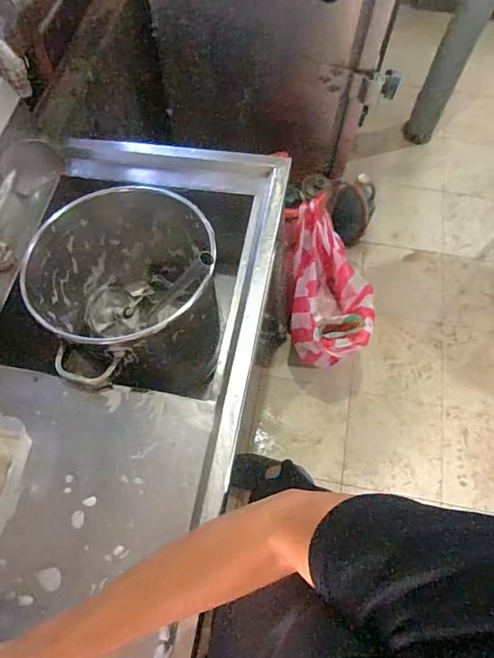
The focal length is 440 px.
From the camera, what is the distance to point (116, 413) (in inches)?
25.58

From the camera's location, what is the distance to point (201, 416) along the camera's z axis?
0.63m

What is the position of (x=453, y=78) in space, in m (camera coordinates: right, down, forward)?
(0.746, -0.905, 1.594)

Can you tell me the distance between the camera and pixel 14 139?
78.3cm

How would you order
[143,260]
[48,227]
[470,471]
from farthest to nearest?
[470,471], [143,260], [48,227]

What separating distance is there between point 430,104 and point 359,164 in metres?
0.34

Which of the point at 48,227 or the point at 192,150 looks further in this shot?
the point at 192,150

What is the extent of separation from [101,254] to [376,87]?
669 mm

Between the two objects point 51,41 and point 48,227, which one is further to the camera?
point 51,41

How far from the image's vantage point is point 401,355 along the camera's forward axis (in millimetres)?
1461

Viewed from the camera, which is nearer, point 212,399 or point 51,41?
point 212,399

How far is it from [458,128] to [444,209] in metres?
0.41

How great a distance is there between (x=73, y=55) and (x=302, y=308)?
781 millimetres

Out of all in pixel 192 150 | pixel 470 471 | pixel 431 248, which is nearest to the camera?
pixel 192 150

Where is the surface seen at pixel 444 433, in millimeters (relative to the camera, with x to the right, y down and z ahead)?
(607, 321, 1358)

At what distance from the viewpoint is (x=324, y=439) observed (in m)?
1.34

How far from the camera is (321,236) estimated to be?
110.2 centimetres

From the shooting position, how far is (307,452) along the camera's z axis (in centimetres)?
134.3

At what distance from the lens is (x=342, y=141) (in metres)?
1.10

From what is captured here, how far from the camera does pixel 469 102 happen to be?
71.87 inches

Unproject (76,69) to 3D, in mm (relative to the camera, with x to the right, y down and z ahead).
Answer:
(-380, -577, 983)

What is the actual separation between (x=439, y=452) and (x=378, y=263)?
665 mm

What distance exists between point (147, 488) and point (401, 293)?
3.969ft
